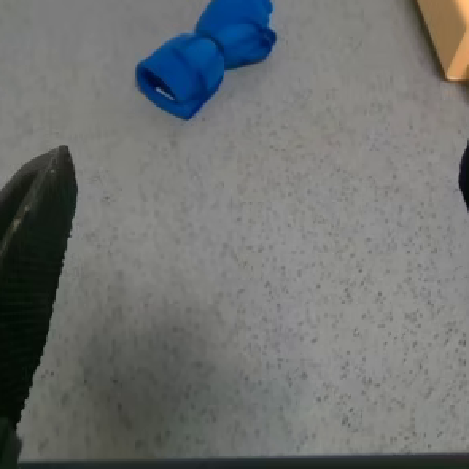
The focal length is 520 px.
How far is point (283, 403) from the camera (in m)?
0.364
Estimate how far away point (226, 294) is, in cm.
41.2
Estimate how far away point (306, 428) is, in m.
0.355
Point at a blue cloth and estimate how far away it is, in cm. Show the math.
Location: (231, 42)
Endpoints: (154, 103), (269, 0)
Apparent size = √((269 − 154)² + (103 − 0)²) = 154 px
Real size ≈ 17.1 cm
Distance = focal length × real size ÷ apparent size = 520 × 17.1 ÷ 154 = 57.7 cm
